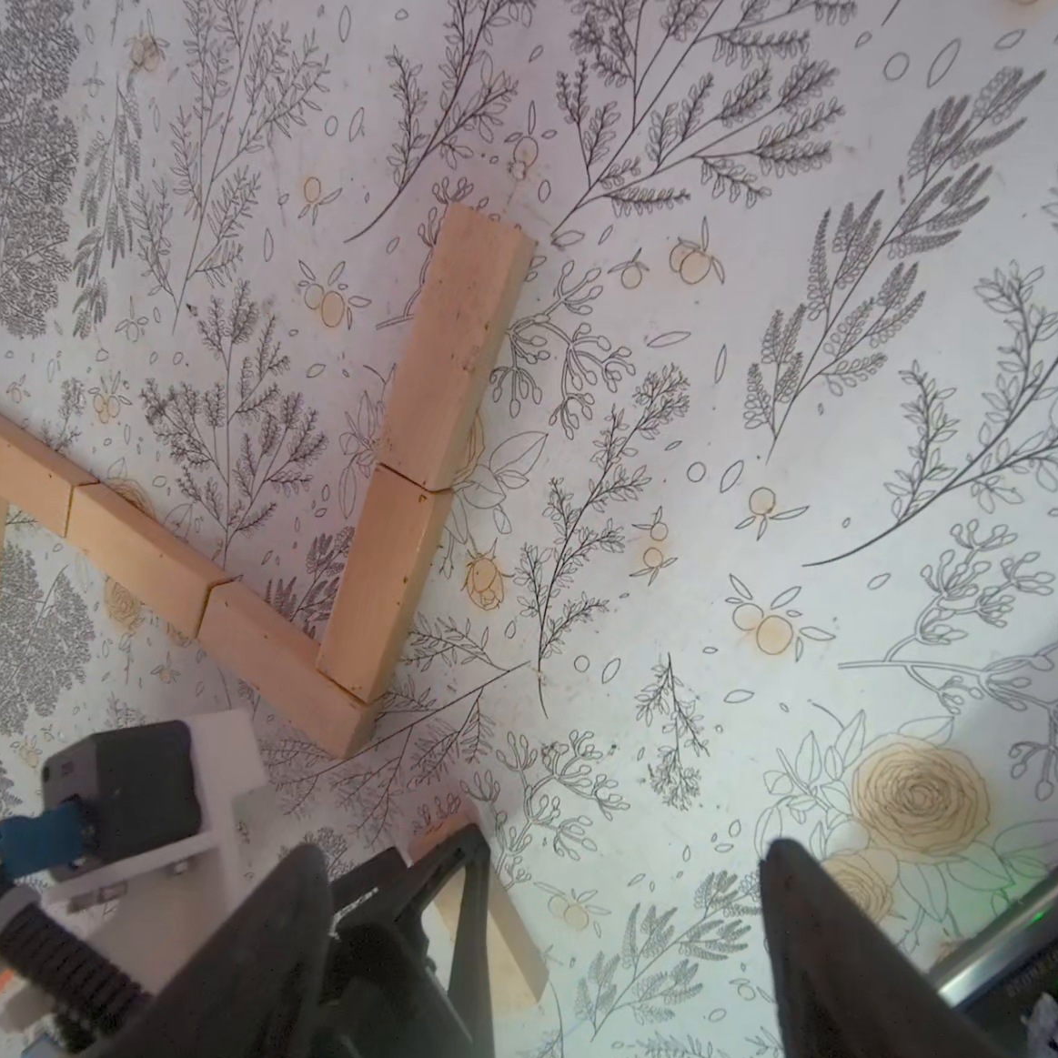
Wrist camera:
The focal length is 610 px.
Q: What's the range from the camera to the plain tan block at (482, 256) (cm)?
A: Approx. 20.7 centimeters
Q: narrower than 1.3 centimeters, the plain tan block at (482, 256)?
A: No
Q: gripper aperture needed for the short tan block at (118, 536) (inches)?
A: Approx. 1.3 inches
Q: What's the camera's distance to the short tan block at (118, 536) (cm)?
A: Approx. 29.1 centimeters
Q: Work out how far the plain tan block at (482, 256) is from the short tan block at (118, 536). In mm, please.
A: Approx. 218 millimeters
